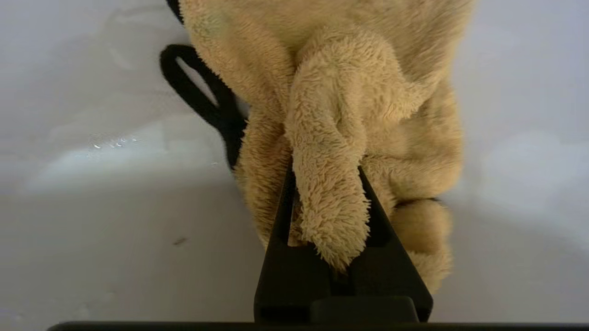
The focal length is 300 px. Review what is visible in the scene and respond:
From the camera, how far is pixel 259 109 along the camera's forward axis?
13.0cm

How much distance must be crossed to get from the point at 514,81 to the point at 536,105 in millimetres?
21

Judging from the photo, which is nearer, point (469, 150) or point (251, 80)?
point (251, 80)

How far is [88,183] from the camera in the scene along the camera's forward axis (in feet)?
0.478

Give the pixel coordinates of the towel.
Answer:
(350, 115)

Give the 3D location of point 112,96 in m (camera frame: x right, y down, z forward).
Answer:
(-0.085, -0.035, 0.138)

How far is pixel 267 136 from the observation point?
12.8 centimetres

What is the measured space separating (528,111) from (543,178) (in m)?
0.039

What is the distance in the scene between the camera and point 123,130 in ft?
0.472

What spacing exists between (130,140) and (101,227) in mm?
46

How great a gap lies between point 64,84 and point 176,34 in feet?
0.176

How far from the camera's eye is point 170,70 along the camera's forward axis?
0.456 ft

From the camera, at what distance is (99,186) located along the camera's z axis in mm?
147

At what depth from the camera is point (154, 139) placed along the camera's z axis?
0.147 metres

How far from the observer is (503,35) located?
0.149 meters

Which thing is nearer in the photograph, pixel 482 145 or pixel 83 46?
pixel 83 46

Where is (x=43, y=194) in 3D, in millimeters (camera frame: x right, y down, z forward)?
(-121, 11, 143)
